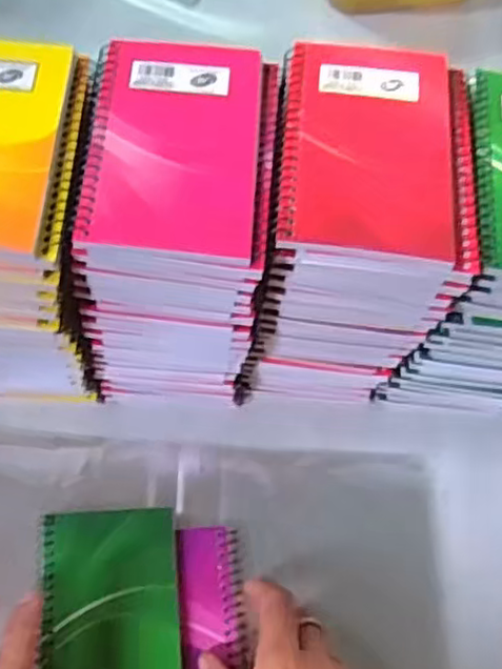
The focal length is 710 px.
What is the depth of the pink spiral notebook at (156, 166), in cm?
35.0
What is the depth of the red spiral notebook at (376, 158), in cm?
35.2
